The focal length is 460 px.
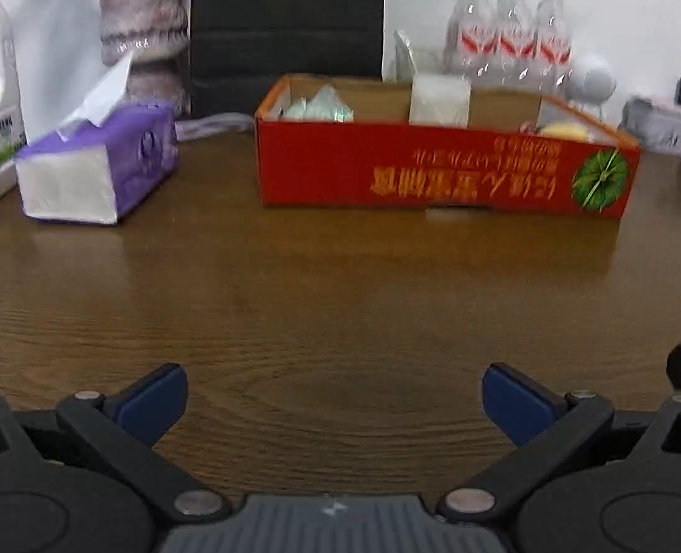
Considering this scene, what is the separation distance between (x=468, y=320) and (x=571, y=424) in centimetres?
16.5

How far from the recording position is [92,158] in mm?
295

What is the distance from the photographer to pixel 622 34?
59.1 cm

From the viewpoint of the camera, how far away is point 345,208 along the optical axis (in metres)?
0.360

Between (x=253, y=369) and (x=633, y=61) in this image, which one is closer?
(x=253, y=369)

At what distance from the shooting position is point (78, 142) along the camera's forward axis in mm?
292

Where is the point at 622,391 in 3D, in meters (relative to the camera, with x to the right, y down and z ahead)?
(0.140, 0.059, 0.195)

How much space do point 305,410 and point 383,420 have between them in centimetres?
3.3

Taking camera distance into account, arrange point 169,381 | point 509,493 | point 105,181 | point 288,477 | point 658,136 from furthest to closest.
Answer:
point 658,136
point 105,181
point 288,477
point 169,381
point 509,493

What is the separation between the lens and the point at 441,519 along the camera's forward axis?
58 mm

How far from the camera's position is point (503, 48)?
58.0cm

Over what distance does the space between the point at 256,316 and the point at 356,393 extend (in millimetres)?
73

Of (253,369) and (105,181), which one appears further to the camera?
(105,181)

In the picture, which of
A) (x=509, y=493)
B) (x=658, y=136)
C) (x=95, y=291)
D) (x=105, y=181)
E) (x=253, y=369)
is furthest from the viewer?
(x=658, y=136)

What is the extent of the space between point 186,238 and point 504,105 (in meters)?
0.423

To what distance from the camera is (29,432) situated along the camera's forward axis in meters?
0.077

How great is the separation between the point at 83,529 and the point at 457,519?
51 millimetres

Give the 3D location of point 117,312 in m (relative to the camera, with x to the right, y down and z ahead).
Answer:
(-0.125, 0.021, 0.239)

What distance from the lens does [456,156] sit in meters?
0.334

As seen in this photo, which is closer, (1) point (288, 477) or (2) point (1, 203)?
(1) point (288, 477)

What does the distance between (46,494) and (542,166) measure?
1.217 ft

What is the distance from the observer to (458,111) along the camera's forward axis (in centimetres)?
46.6

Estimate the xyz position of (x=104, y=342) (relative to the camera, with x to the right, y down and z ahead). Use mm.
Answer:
(-122, 35, 218)
